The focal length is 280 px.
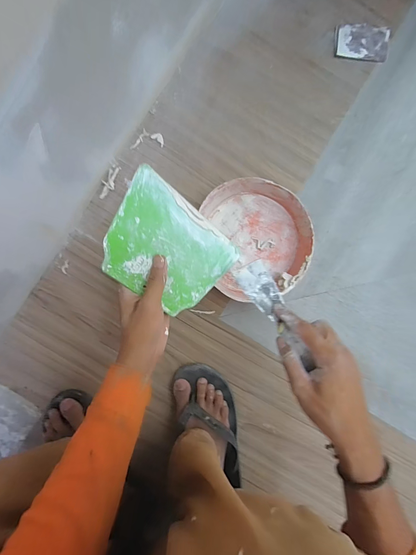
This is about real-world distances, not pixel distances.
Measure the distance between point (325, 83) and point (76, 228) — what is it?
548mm

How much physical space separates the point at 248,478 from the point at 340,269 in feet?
1.42

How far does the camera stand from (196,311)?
527mm

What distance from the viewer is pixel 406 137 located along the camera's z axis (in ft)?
1.83

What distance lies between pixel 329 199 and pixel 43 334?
590 millimetres

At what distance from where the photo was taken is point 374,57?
1.810 feet

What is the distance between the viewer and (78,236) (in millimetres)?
522

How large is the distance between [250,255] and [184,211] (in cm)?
21.7

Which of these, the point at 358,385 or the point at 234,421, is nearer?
the point at 358,385

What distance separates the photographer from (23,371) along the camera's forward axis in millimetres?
512

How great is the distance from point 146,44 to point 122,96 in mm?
75

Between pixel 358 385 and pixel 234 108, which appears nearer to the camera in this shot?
pixel 358 385

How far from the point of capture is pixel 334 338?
1.113ft

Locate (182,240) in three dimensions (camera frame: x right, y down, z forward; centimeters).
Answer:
(-3.2, -4.6, 36.1)

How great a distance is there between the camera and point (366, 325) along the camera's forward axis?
55.6 cm

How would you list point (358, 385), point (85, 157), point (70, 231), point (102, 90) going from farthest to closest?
1. point (70, 231)
2. point (85, 157)
3. point (102, 90)
4. point (358, 385)

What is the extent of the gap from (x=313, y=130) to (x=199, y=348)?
1.553 feet

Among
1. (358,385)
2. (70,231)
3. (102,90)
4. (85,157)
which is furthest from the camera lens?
(70,231)

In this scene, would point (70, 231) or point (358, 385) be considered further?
point (70, 231)

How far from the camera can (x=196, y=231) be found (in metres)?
0.37

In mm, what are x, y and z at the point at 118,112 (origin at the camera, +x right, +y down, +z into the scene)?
(-138, -253, 437)

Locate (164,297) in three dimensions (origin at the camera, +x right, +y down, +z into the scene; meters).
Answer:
(-0.054, 0.025, 0.358)

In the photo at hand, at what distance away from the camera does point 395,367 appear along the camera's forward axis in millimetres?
565
